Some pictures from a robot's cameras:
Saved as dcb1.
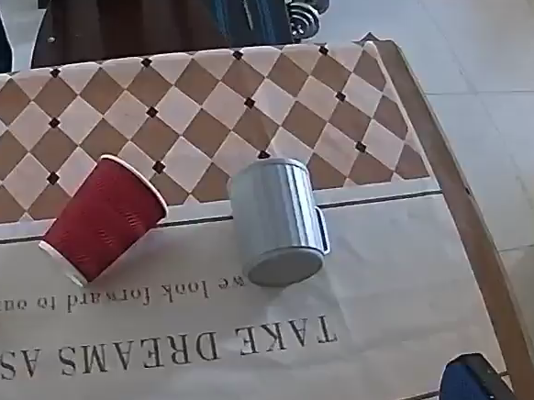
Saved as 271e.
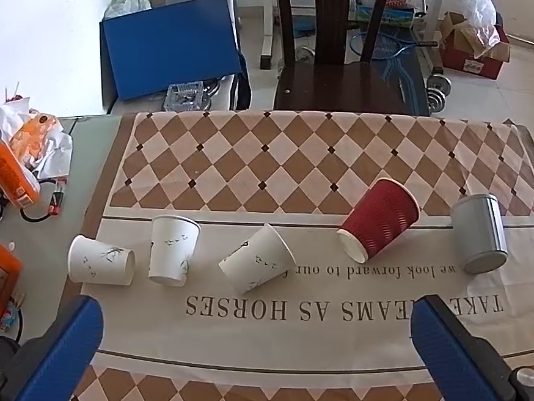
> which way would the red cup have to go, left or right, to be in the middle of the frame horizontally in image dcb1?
Right
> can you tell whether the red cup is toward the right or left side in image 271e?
Right
